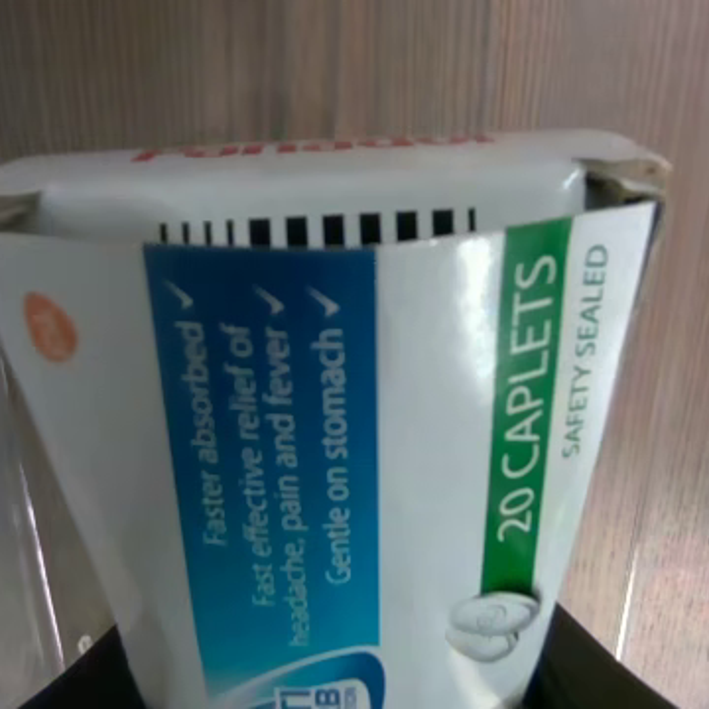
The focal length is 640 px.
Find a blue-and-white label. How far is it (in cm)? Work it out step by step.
Position in the image: (264, 314)
Edge pixels: (176, 478), (377, 474)
Size in pixels = √((377 − 176)² + (478 − 474)²) = 201 px
Physical size ≈ 1.6 cm
Distance from the camera = focal length × physical size / size in pixels = 640 × 1.6 / 201 = 5.1 cm
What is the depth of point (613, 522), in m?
0.182
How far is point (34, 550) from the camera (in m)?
0.165
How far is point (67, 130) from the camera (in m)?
0.135
